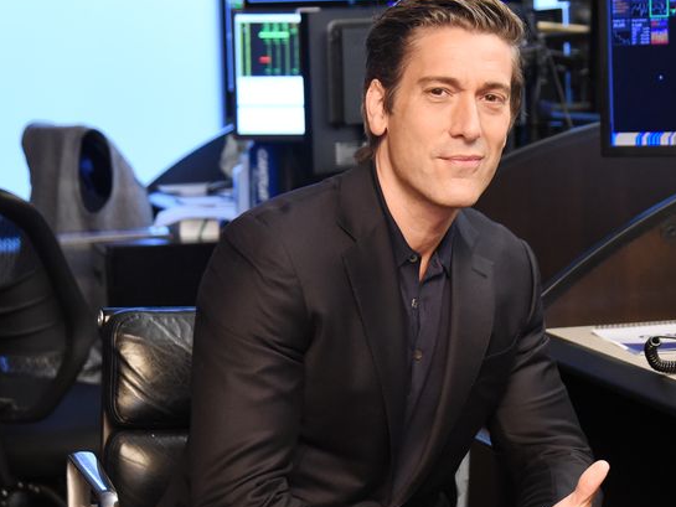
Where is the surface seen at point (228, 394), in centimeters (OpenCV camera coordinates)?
(-13, 16, 170)

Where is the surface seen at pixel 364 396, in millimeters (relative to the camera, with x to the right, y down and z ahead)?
(32, 175, 1781)

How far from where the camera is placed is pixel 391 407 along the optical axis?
179 cm

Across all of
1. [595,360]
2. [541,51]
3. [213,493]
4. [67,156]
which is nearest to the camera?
[213,493]

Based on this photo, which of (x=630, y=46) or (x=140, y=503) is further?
(x=630, y=46)

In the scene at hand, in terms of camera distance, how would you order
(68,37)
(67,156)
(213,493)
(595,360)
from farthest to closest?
1. (68,37)
2. (67,156)
3. (595,360)
4. (213,493)

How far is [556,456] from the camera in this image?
191 centimetres

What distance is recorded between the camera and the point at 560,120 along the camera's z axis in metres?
3.94

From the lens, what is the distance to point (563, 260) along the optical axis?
3099 millimetres

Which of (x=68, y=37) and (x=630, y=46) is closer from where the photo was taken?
(x=630, y=46)

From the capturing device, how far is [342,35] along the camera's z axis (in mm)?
3482

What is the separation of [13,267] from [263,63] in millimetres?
1335

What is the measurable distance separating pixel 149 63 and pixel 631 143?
438cm

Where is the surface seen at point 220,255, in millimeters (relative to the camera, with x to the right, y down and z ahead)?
(-145, 3, 1810)

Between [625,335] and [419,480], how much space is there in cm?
68

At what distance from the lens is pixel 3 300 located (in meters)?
3.15

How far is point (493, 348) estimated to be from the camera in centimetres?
190

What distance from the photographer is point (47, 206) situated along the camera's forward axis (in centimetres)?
444

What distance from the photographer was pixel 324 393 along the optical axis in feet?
5.82

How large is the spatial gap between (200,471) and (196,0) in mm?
5216

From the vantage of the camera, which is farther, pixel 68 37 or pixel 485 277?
pixel 68 37

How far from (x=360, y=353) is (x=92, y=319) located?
1576 mm

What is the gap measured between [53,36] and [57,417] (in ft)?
11.8
